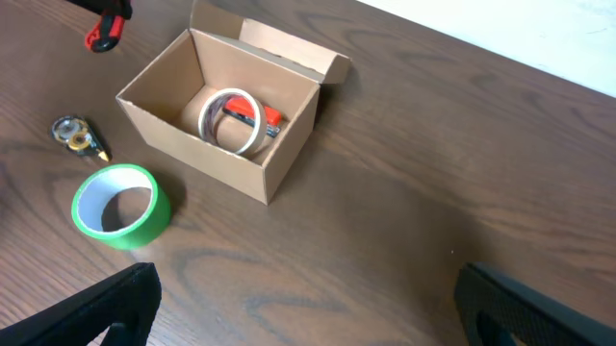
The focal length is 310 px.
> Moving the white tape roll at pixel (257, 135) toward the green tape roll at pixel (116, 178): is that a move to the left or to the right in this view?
Left.
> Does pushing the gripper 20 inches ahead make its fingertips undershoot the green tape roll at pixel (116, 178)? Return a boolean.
False
